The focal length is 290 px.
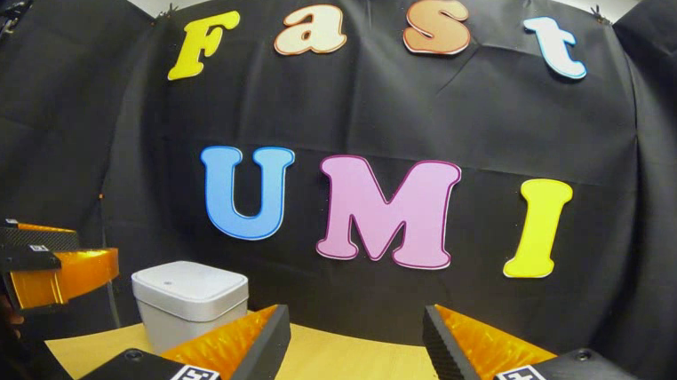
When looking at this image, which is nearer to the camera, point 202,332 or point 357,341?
point 202,332

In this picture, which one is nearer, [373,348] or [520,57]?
[520,57]

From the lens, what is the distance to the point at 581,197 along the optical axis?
20.99 inches

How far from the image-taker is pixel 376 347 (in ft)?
2.366

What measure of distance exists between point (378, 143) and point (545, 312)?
728 millimetres

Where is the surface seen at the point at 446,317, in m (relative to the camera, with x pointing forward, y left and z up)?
(0.119, -0.052, -0.071)

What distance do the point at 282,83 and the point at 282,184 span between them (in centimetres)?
33.3

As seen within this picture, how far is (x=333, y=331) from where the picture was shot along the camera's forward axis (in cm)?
77.4

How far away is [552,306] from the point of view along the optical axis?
56.2 cm

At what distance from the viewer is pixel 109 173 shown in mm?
715

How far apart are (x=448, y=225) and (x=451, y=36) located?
1.925 ft

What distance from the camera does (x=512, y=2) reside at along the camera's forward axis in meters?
0.574

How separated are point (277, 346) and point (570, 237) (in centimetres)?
76.8

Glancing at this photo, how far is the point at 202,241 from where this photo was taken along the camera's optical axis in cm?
85.7

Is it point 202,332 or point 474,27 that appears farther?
point 474,27

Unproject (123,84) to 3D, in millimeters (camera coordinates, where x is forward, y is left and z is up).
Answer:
(725, 782, 422)

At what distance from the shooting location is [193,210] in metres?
0.850

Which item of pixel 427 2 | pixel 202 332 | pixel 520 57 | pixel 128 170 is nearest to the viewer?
pixel 202 332

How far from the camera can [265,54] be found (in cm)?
78.8

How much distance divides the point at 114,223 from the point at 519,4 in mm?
1543

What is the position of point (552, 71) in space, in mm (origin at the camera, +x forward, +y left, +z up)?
(546, -584, 371)

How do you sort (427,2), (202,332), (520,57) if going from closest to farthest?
(202,332) → (520,57) → (427,2)

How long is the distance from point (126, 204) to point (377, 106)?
0.851 meters
